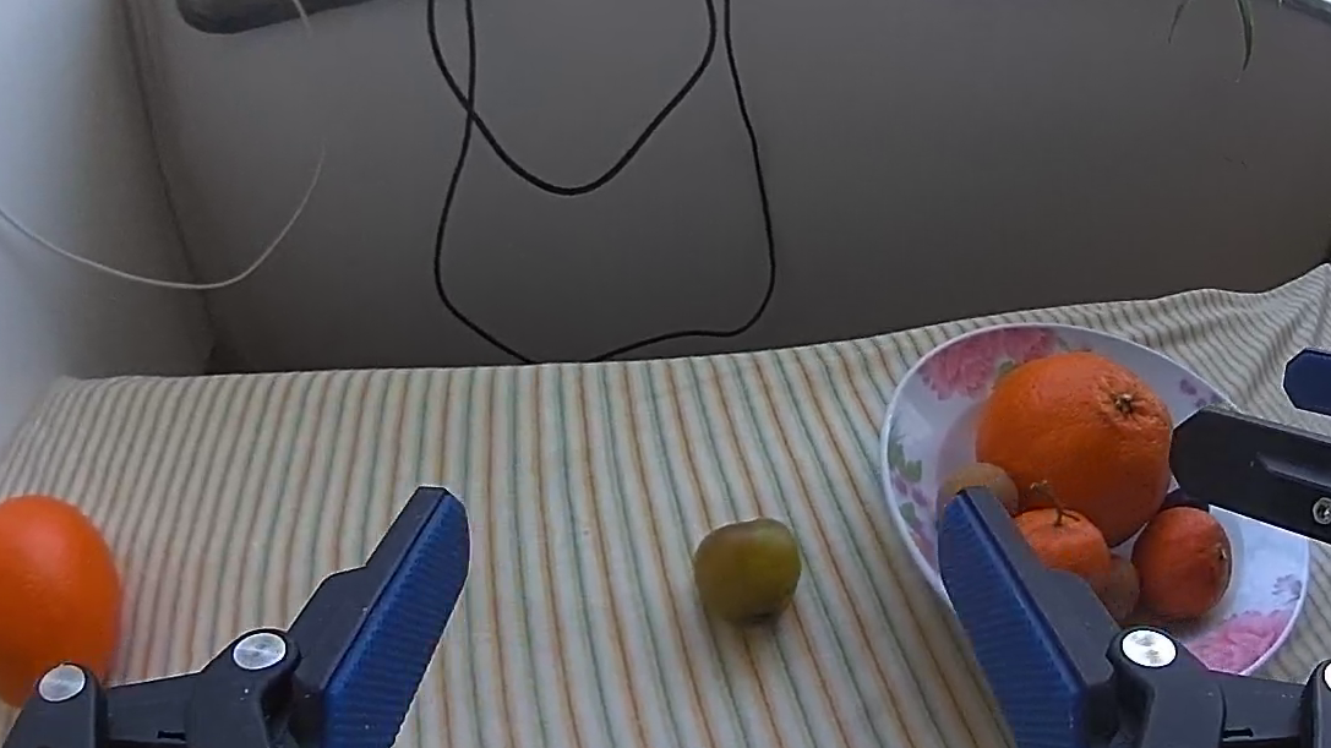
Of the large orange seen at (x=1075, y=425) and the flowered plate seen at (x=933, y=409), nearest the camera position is the large orange.
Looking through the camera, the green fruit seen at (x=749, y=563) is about 21 cm away.
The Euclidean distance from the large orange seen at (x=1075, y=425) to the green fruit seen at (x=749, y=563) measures 11 cm.
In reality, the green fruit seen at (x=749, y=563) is 3 cm wide.
